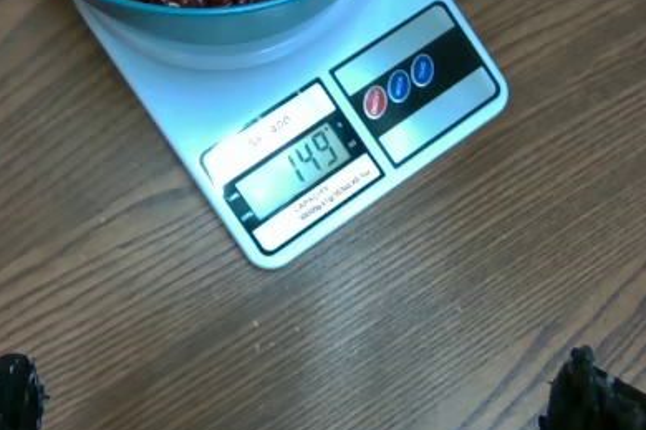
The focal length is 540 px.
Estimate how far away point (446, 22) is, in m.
0.26
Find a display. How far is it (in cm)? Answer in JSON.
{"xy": [307, 161], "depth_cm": 24.8}
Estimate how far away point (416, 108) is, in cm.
25.6
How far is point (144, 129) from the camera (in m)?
0.26
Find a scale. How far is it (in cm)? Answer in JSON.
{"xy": [307, 114], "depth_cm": 24.9}
